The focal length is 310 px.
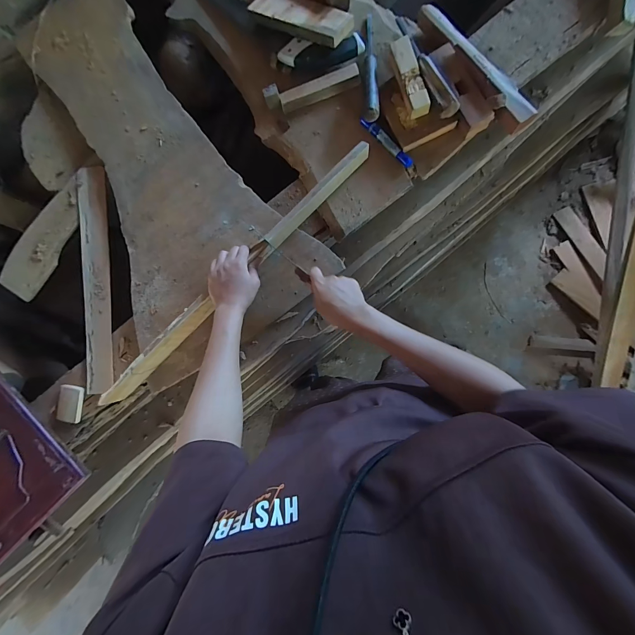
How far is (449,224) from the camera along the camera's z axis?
35.15 inches

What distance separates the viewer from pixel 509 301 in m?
1.356

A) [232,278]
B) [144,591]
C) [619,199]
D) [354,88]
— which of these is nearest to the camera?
[144,591]

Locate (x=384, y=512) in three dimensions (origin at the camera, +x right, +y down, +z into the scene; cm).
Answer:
(4.8, 13.7, 22.7)

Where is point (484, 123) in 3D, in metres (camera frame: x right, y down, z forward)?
(0.303, -0.354, 0.549)

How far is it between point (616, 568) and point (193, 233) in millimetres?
689

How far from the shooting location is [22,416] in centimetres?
64.2

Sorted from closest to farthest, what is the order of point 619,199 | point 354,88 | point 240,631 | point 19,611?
point 240,631 → point 354,88 → point 619,199 → point 19,611

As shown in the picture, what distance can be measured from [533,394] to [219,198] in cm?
61.9

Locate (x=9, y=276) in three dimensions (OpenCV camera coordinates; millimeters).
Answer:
(-695, -96, 695)

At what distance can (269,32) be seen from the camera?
0.617 m

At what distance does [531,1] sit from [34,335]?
4.936 feet

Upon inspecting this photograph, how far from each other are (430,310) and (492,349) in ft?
0.979

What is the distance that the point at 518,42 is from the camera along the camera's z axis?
574 millimetres

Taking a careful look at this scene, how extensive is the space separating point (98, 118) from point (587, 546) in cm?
97.3

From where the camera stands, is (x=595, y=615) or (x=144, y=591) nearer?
(x=595, y=615)

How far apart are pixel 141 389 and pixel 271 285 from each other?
381 mm

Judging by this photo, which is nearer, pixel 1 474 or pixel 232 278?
pixel 232 278

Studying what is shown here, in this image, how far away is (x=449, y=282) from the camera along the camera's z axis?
1.364m

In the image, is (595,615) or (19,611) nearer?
(595,615)

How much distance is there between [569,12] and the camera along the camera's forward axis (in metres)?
0.563

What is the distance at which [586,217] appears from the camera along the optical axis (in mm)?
1330

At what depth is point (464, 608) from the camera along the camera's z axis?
0.161 metres
